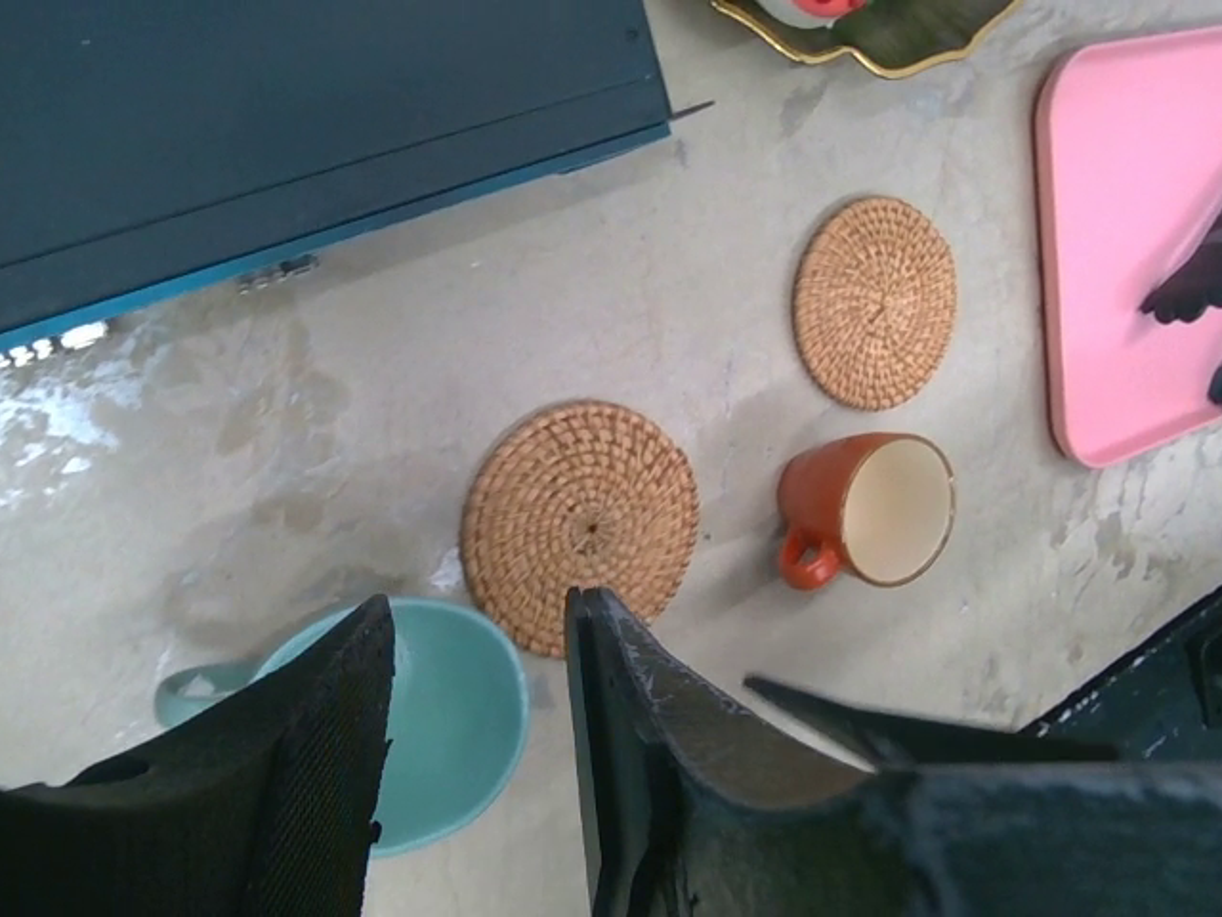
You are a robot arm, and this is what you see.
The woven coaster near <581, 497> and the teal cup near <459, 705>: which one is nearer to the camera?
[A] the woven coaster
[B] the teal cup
[B] the teal cup
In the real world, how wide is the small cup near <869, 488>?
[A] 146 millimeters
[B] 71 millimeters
[B] 71 millimeters
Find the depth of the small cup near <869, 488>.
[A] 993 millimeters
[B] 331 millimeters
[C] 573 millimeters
[B] 331 millimeters
